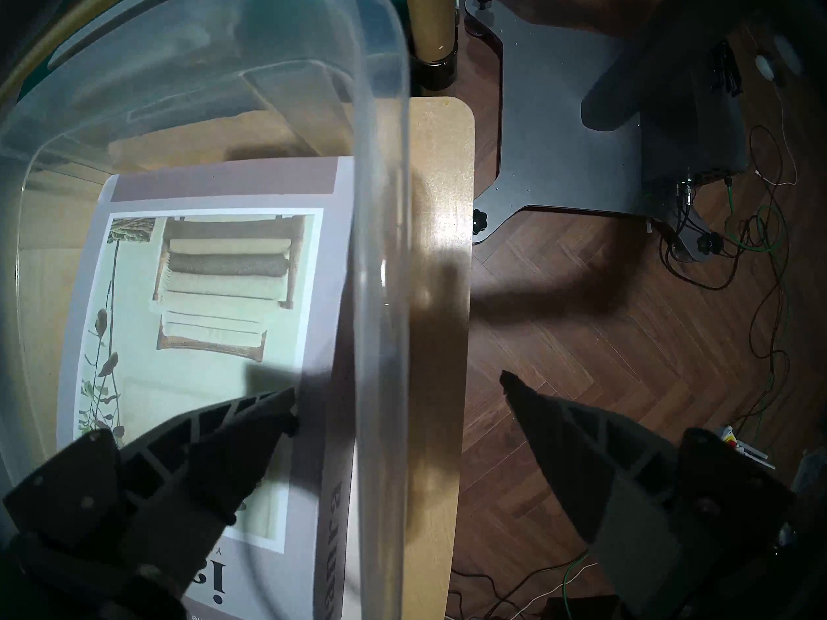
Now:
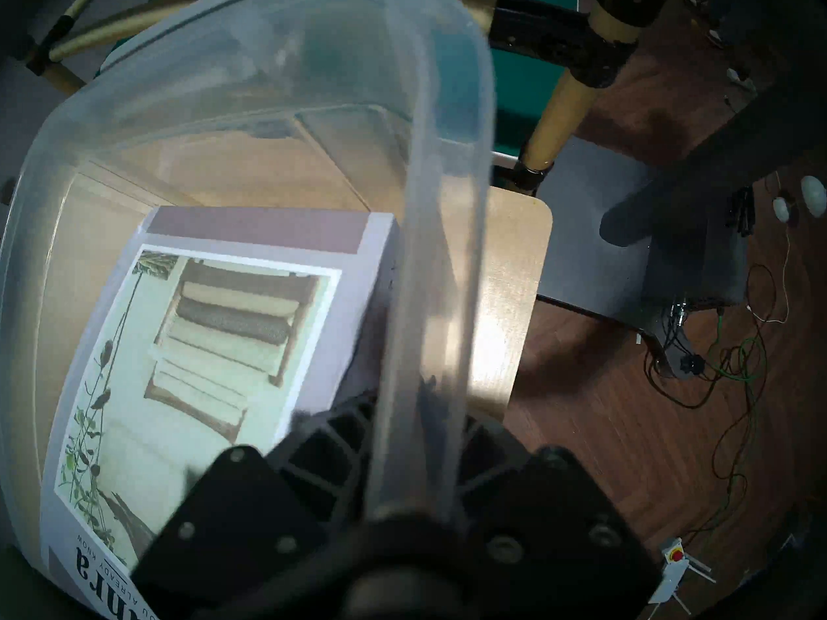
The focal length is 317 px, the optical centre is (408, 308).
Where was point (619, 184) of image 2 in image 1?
[592, 64]
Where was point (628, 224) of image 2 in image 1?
[610, 106]
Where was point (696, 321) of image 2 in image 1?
[706, 196]
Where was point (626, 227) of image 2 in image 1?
[610, 109]
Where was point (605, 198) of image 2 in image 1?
[581, 82]
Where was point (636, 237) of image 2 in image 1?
[623, 118]
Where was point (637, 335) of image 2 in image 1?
[647, 223]
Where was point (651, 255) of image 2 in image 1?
[644, 134]
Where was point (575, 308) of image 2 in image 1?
[574, 210]
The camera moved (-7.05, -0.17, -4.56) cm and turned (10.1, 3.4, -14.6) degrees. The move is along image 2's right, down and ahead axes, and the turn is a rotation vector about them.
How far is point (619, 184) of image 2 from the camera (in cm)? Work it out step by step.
Match in image 1: (592, 64)
Lens distortion: too large to triangulate
Estimated depth: about 100.2 cm
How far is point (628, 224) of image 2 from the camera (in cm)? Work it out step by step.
Match in image 1: (610, 106)
Lens distortion: too large to triangulate
Estimated depth: about 87.3 cm
